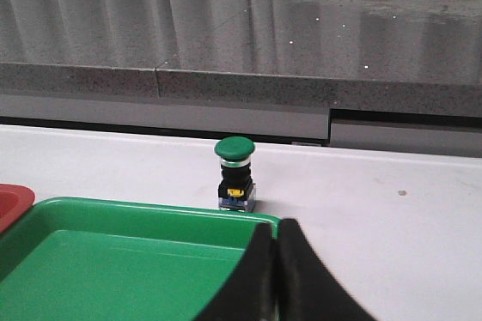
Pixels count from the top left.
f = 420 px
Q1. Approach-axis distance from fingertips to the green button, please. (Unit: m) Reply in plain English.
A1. Along where the gripper points, the separation between its tips and the green button is 0.269 m.

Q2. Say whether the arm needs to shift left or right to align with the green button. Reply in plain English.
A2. To line up with the green button, the gripper must shift left.

